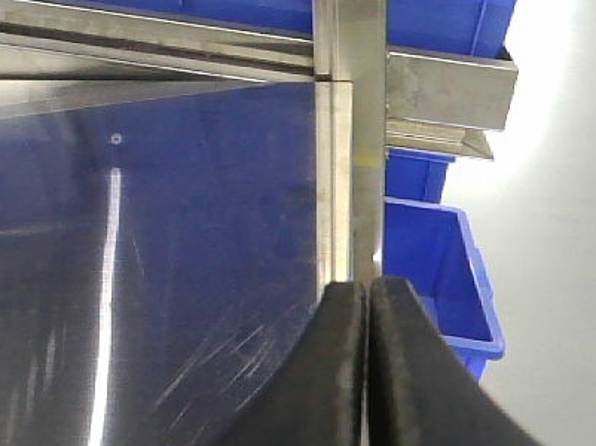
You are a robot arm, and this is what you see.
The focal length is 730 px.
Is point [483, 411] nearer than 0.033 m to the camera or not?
no

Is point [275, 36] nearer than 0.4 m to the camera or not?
no

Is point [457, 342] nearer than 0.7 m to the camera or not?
no

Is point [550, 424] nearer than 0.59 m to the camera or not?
no

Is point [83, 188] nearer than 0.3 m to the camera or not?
no

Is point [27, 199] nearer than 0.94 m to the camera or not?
yes

